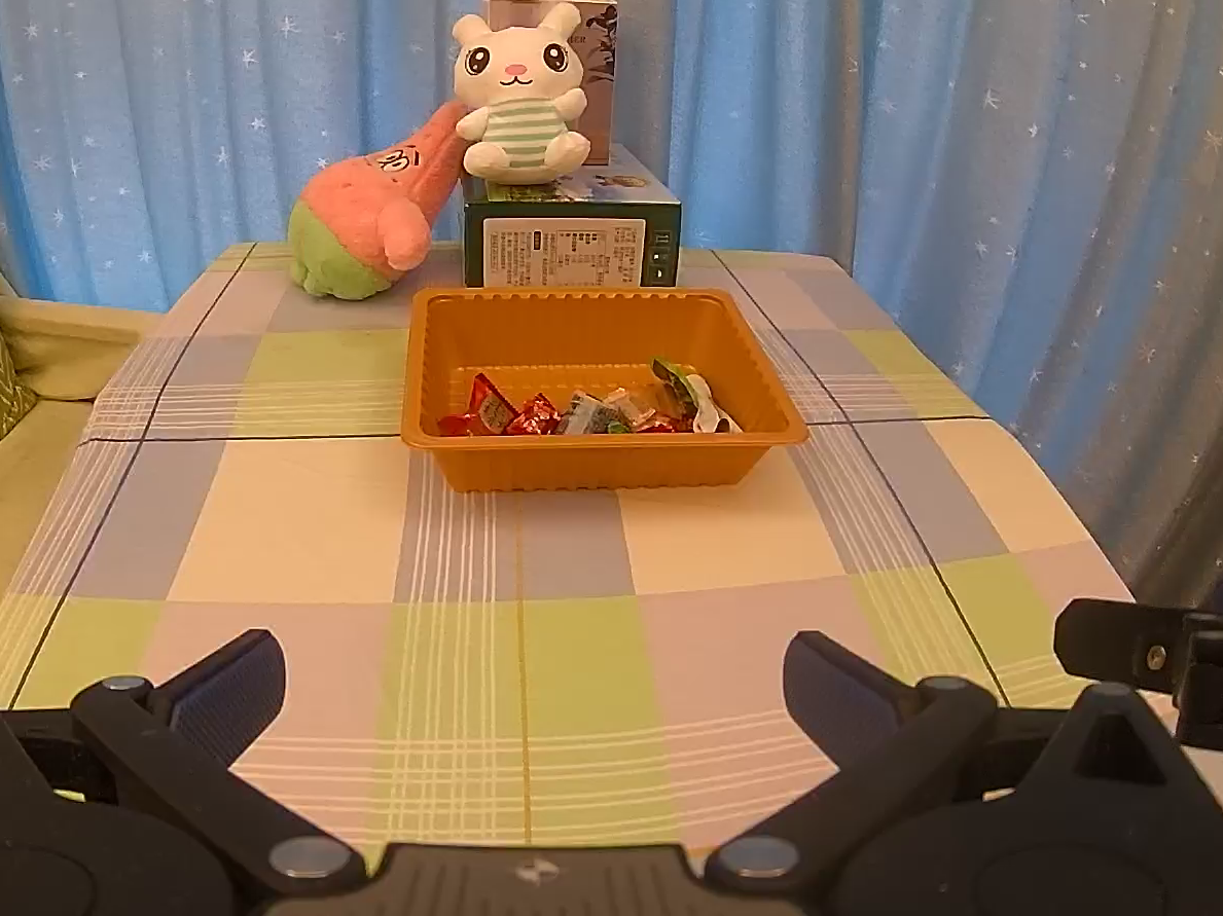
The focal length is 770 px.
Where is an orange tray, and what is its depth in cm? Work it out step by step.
Pixel: (603, 470)
Opposite edges: (405, 391), (783, 387)
Size in pixels = sqrt((783 - 405)**2 + (391 - 387)**2) = 378 px
Real size ~ 27.5 cm
Depth = focal length * real size / size in pixels = 770 * 27.5 / 378 = 56.0 cm
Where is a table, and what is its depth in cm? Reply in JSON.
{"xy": [515, 562], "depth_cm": 48.5}
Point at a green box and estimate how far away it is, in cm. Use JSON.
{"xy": [572, 239], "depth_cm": 69.8}
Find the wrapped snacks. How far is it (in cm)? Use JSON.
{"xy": [587, 413], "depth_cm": 57.8}
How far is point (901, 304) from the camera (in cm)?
105.6
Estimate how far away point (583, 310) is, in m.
0.647
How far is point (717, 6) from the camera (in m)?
0.853
